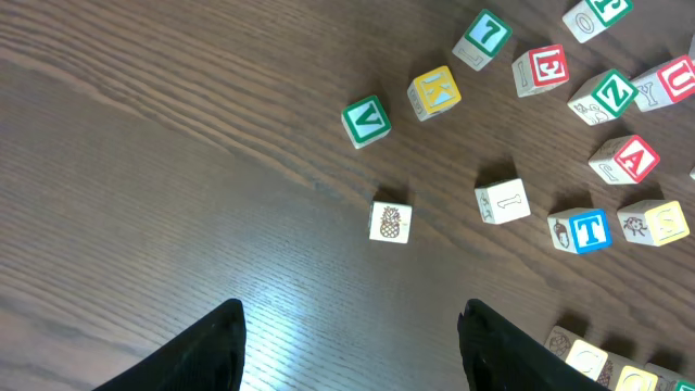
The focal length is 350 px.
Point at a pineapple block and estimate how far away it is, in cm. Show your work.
Pixel: (389, 218)
Edges: (371, 220), (410, 225)
Size in pixels = √((410 - 371)² + (225 - 220)²) = 39 px
Actual size ≈ 3.1 cm
Depth = focal length · actual size / size in pixels = 350 · 3.1 / 39 = 27.8 cm
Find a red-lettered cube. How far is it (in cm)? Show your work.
Pixel: (539, 68)
Edges: (535, 49), (545, 90)
Size in pixels = √((545 - 535)² + (90 - 49)²) = 42 px
Actual size ≈ 3.4 cm
Depth = focal length · actual size / size in pixels = 350 · 3.4 / 42 = 28.3 cm
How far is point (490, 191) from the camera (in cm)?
27.8
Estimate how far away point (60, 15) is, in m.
0.30
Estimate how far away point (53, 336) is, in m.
0.30
